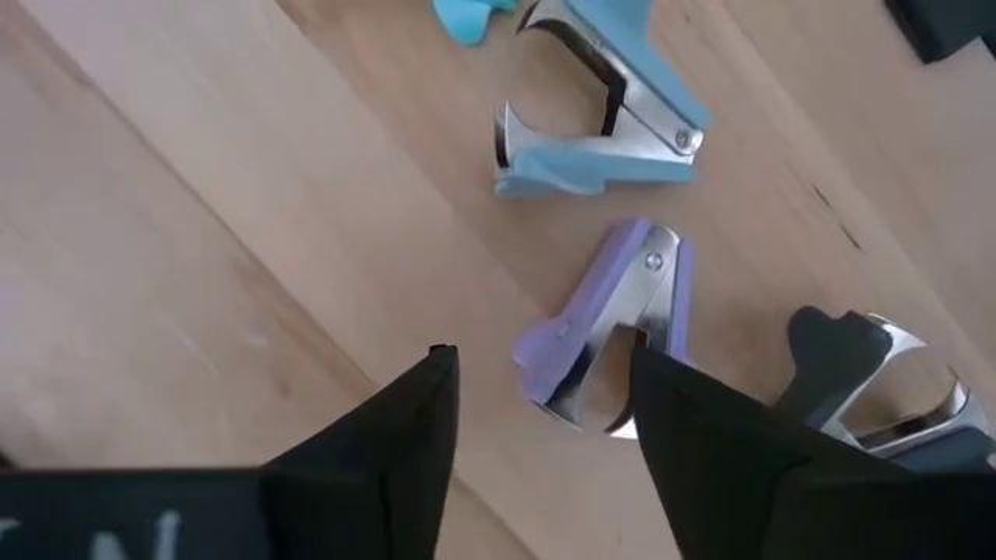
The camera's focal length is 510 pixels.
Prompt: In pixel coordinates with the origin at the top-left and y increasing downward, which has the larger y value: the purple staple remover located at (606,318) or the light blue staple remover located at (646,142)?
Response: the purple staple remover

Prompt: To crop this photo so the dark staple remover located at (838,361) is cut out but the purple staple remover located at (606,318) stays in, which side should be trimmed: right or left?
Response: right

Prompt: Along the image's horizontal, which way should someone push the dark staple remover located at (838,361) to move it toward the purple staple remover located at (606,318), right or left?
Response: left

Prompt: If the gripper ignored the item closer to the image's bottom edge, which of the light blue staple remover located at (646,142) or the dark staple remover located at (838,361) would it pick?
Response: the light blue staple remover

